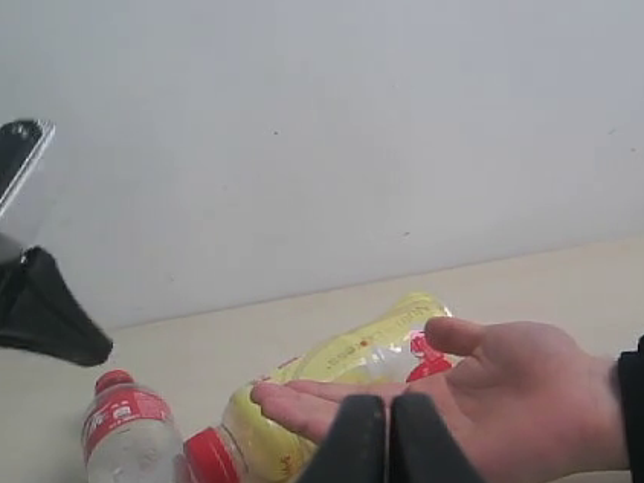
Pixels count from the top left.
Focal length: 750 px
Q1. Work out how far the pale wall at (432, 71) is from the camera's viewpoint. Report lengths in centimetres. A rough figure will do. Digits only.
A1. 62

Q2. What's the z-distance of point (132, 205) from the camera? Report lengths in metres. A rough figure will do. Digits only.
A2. 0.74

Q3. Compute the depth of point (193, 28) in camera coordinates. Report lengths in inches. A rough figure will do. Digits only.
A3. 26

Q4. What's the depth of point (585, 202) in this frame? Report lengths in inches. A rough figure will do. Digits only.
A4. 25

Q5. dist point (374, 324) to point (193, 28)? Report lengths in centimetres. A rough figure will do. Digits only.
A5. 30

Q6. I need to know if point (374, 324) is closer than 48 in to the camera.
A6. yep

